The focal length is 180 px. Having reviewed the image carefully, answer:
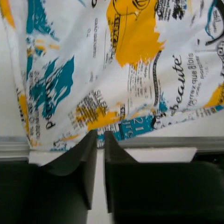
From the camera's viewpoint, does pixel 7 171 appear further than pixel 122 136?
No

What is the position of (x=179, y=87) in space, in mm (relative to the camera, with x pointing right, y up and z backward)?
(113, 40, -308)

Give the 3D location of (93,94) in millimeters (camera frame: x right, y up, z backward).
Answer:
(-30, 29, -298)

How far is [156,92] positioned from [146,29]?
0.327 feet

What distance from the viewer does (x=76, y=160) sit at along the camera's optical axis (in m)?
0.08

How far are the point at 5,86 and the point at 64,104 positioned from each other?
0.286 feet

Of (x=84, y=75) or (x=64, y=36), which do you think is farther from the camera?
(x=84, y=75)

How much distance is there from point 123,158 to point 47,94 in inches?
8.21

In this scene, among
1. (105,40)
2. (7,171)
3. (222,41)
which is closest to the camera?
(7,171)

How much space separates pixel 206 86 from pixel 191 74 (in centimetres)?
3.6

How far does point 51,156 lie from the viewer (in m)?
0.34

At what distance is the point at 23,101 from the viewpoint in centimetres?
26.3

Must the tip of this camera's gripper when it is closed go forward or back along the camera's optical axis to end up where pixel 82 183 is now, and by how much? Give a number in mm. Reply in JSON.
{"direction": "back", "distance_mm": 63}

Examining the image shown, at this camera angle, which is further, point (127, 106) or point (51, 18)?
point (127, 106)

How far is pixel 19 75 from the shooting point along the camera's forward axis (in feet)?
0.83

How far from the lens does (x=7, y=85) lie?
0.855ft

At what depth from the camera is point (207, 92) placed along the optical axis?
318 mm

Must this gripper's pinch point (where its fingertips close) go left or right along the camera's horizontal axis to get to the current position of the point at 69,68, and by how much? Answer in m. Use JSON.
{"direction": "left", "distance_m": 0.050}

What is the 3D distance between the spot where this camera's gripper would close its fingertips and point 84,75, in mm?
147

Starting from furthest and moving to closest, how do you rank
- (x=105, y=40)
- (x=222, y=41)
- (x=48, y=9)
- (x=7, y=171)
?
(x=222, y=41) → (x=105, y=40) → (x=48, y=9) → (x=7, y=171)

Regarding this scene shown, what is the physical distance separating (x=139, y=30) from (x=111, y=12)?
0.153 ft

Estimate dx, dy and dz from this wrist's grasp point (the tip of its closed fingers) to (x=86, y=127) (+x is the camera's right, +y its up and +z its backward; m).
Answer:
(-0.032, -0.007, -0.155)

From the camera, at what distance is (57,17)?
0.23 metres

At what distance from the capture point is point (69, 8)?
0.23m

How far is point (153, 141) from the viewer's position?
420 mm

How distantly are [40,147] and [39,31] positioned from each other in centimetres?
18.5

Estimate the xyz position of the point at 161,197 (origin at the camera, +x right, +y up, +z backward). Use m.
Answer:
(0.008, -0.014, -0.030)
